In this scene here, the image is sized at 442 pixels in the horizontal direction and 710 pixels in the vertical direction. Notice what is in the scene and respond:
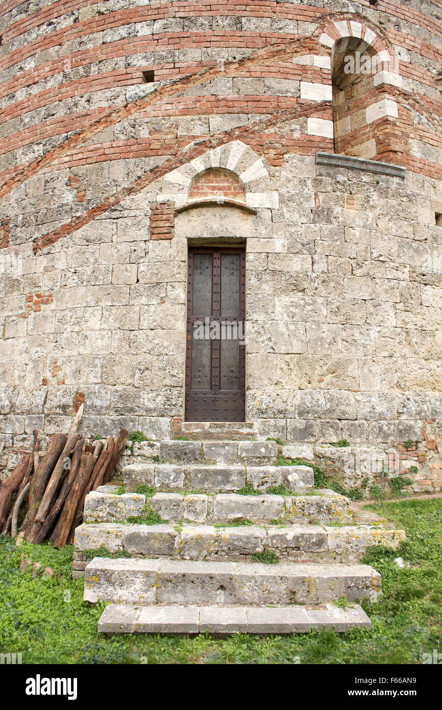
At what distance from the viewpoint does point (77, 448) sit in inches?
183

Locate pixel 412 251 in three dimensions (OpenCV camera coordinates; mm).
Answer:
(2659, -1445, 5945)

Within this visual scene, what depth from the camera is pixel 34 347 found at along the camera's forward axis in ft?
19.3

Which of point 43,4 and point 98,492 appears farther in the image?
point 43,4

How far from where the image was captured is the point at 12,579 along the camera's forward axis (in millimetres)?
3676

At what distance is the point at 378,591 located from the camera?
3.34m

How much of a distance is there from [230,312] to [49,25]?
17.2 ft

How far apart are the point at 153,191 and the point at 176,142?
0.73 metres

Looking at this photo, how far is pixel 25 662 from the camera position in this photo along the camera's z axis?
2.73 m

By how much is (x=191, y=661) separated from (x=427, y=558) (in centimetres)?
231

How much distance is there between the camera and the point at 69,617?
316 centimetres

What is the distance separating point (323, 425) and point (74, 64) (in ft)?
20.1

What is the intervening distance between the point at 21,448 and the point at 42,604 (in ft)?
9.25

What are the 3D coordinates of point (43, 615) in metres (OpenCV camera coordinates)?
(-1.32, 1.94, 3.19)

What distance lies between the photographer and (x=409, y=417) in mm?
5598

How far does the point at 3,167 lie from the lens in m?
6.57

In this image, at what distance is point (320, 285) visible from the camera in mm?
5469

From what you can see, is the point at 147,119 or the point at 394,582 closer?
the point at 394,582

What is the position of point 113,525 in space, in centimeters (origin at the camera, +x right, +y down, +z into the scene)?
(-96, 152, 381)

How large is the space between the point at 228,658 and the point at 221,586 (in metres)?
0.57
